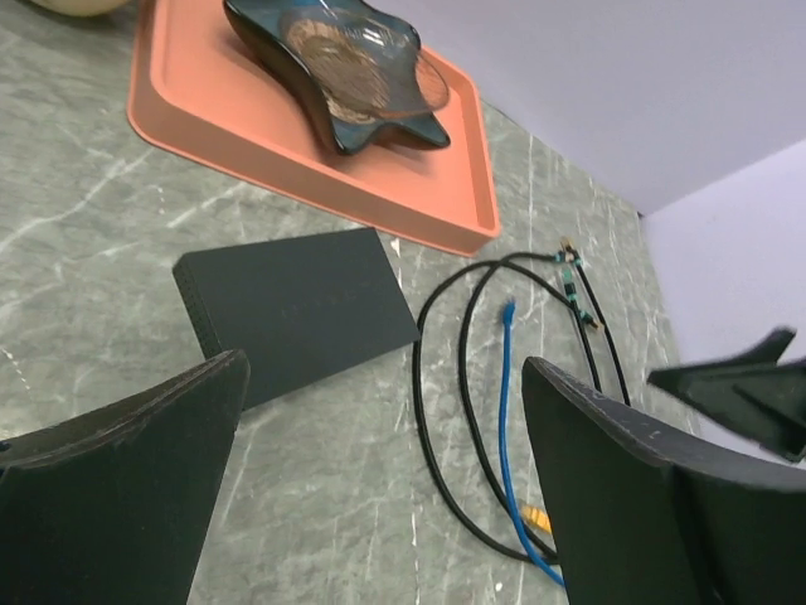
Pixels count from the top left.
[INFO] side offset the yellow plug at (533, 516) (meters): 0.121 to the right
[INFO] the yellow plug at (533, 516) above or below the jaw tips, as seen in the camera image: below
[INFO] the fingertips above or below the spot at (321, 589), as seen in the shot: above
